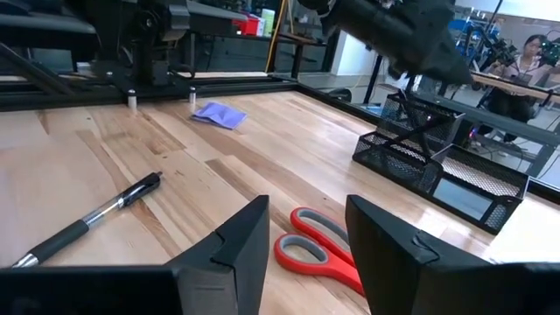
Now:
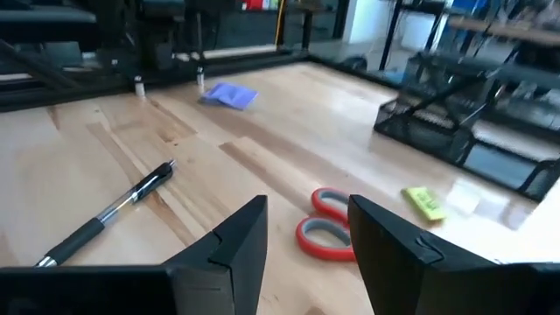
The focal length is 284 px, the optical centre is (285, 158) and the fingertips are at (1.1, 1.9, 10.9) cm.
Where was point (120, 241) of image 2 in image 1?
[104, 245]
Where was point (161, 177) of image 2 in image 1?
[148, 186]
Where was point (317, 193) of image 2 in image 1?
[296, 212]
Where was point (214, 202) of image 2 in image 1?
[200, 215]
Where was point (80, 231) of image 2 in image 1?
[65, 232]
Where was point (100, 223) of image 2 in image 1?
[85, 225]
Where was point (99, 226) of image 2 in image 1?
[84, 228]
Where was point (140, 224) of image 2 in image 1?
[124, 230]
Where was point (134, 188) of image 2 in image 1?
[120, 195]
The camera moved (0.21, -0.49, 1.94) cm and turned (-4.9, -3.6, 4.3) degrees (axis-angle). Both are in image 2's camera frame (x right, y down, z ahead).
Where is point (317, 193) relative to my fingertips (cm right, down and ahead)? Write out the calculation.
Same point in image 1: (296, 212)
Lens distortion: small
With the camera's turn undone = (296, 212) rotated by (4.9, 3.6, -4.3) degrees = (317, 186)
Disparity in y = 186 − 193 = -7 px, too small to triangulate
Depth ≈ 25.3 cm
Right of the camera = (x − centre x) × depth ÷ focal length = (317 − 285) × 25.3 ÷ 284 = 2.9 cm
Down from the camera = (y − centre y) × depth ÷ focal length = (193 − 158) × 25.3 ÷ 284 = 3.1 cm
Offset = (right, down, depth) − fingertips = (2.9, 3.1, 25.3) − (1.1, 1.9, 10.9) = (1.8, 1.2, 14.4) cm
Between the fingers? no
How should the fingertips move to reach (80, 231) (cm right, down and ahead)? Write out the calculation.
Same point in image 1: (65, 232)
Lens distortion: small
With the camera's turn undone = (65, 232) rotated by (4.9, 3.6, -4.3) degrees = (101, 218)
Disparity in x = 101 − 80 = 21 px
Pixels from centre = 101 − 285 = -184 px
Depth = (focal length × move right − pixels from centre × move ahead) ÷ disparity = (284 × 0.21 − (-184) × 1.94) ÷ 21 = (59.64 − (-356.96)) ÷ 21 = 416.6 ÷ 21 = 19.8 cm
Right of the camera ≈ -14.4 cm
Down from the camera ≈ 5.2 cm
Offset = (right, down, depth) − fingertips = (-14.4, 5.2, 19.8) − (1.1, 1.9, 10.9) = (-15.5, 3.3, 8.9) cm
Between the fingers? no
